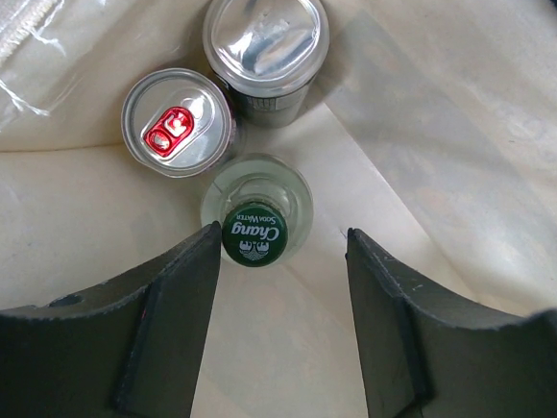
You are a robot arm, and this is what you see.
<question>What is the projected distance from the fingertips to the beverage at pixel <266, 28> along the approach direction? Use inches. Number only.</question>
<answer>3.0</answer>
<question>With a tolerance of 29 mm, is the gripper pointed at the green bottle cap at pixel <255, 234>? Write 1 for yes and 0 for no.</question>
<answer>1</answer>
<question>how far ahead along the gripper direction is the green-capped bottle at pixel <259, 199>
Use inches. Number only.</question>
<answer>0.7</answer>
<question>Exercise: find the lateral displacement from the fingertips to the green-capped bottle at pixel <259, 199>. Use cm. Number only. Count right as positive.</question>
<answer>-1.1</answer>
